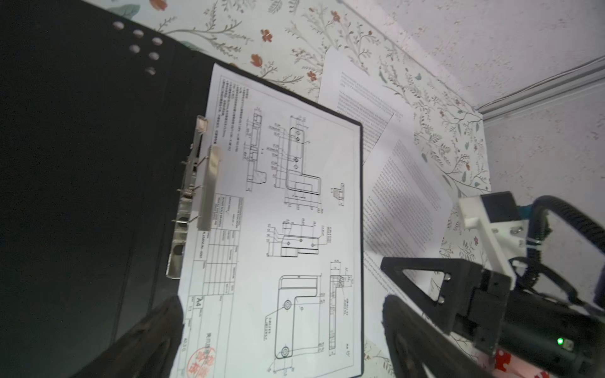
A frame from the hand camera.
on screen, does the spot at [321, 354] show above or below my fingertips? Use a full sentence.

In the image, the spot at [321, 354] is below the fingertips.

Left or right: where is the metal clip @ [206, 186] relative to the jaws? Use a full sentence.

For alignment with the metal clip @ [206, 186], the direction of travel is left.

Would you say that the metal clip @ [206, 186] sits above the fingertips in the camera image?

Yes.

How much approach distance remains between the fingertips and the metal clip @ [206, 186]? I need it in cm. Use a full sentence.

Depth-wise, along the approach, the metal clip @ [206, 186] lies in front of the fingers by 9.6 cm.

